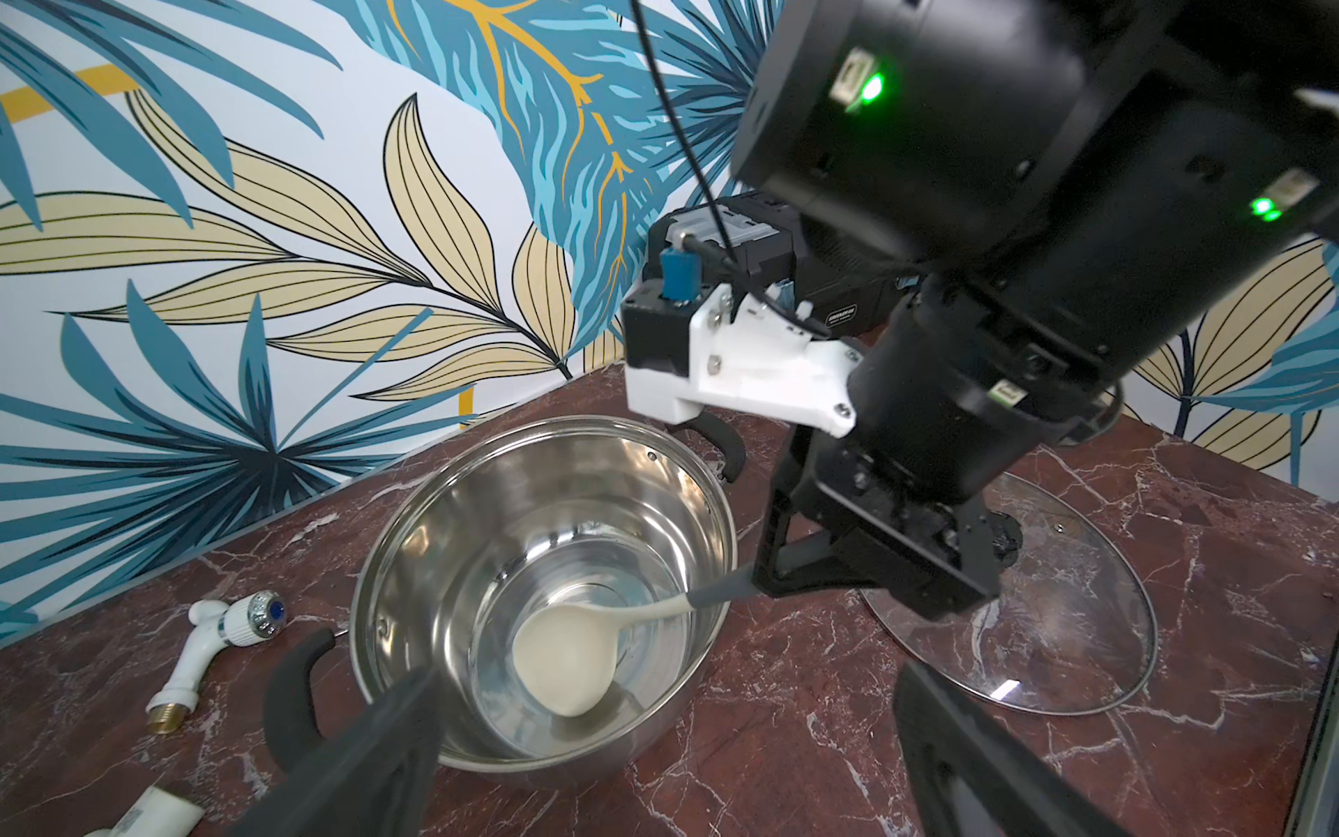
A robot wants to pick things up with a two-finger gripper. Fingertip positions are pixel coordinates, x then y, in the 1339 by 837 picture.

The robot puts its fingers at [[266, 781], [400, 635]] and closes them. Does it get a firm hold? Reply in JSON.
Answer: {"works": false, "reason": "blocked"}

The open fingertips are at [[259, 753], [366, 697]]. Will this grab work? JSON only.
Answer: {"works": true}

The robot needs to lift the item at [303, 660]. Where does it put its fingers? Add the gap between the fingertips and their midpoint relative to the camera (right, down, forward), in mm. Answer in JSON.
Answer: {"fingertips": [[266, 773], [355, 677]], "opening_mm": 53, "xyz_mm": [-208, 167, 274]}

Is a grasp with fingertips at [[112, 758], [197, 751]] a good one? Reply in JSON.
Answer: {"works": false, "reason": "misses"}

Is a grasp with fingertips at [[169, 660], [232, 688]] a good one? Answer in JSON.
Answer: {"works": true}

